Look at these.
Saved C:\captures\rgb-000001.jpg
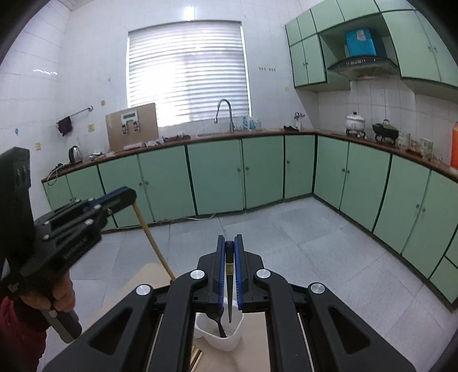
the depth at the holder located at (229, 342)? Looks like 0.23 m.
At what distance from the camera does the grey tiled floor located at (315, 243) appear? Approximately 1.25 m.
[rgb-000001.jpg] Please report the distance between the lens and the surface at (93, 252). I'd estimate 1.25 m.
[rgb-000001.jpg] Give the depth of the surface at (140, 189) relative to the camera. Depth: 1.47 m.
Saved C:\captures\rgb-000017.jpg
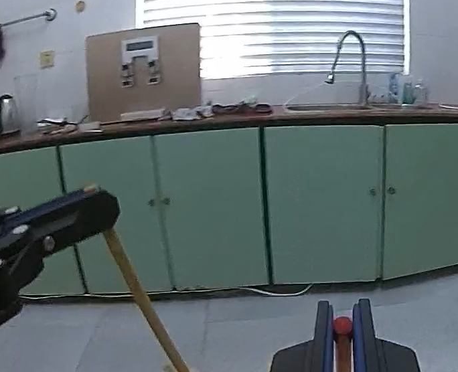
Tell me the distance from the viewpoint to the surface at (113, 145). Around 1.64 m.
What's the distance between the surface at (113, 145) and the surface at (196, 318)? roughly 0.78 m
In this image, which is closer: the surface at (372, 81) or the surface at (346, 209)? The surface at (346, 209) is in front.
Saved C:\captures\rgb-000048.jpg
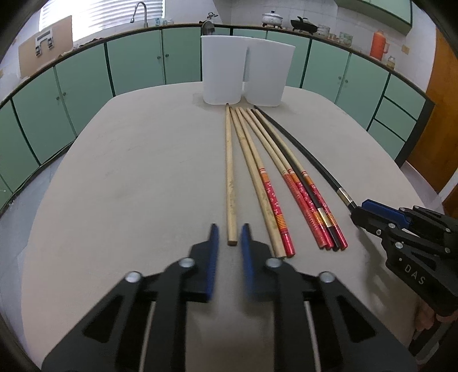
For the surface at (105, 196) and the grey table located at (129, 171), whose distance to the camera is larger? The grey table located at (129, 171) is the more distant one.
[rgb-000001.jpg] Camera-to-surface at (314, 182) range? I'd estimate 1.92 m.
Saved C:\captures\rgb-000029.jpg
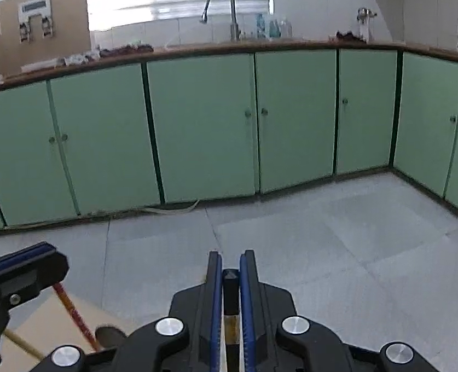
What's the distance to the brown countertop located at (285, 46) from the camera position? 1.45 m or so.
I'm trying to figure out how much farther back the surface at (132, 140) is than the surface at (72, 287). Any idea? 0.30 m behind.
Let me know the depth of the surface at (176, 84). That's 1.41 m.
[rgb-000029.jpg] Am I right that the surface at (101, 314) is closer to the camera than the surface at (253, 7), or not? yes
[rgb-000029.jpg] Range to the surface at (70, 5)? About 1.34 m from the camera.
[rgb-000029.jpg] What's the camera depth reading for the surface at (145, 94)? That's 1.40 m.
